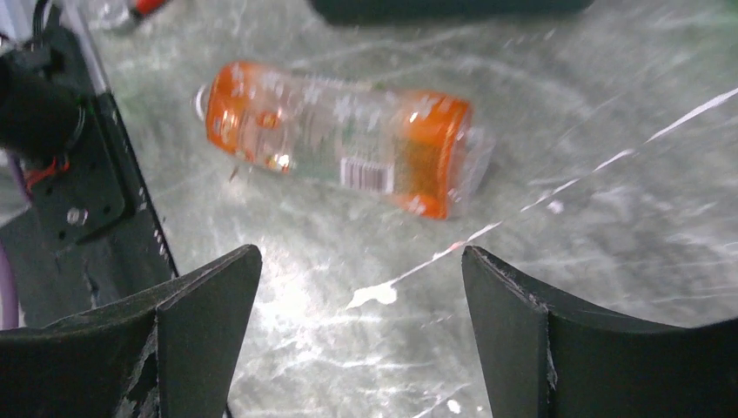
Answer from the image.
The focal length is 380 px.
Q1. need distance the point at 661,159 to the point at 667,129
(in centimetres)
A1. 2.2 cm

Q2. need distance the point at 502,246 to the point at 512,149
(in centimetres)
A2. 6.8 cm

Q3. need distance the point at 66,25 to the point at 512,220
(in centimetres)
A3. 42.2 cm

